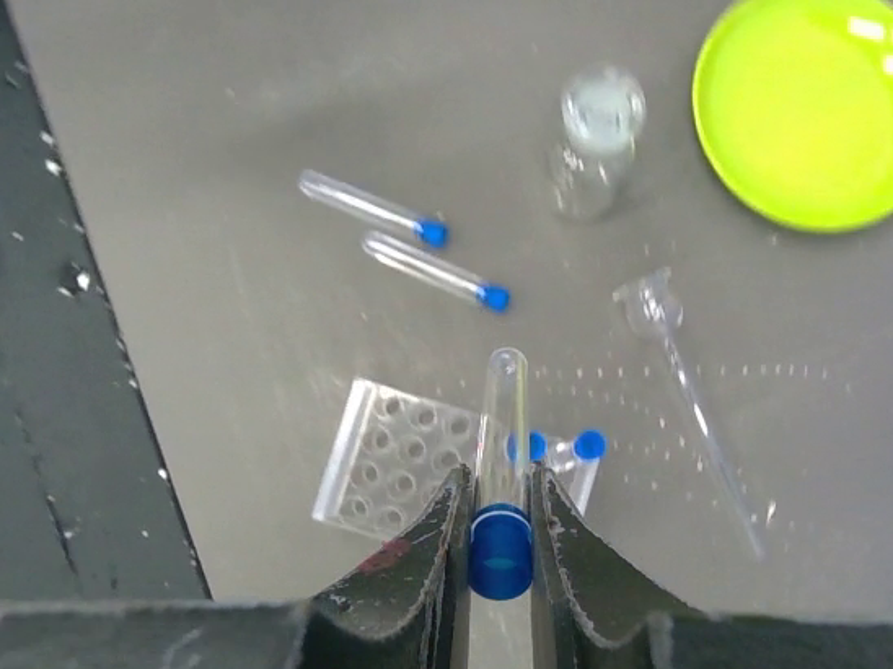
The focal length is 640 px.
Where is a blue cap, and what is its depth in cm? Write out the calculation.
Location: (501, 533)
Edge pixels: (501, 503), (501, 599)
Span in the image = 599 − 503 = 96 px
Real span ≈ 1.9 cm
Distance from the camera = focal length × real span ÷ span in the image = 640 × 1.9 ÷ 96 = 12.7 cm
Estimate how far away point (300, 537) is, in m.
0.352
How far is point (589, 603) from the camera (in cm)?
7.5
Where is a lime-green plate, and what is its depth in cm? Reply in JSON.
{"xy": [820, 96], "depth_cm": 38.1}
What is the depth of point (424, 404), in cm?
36.1
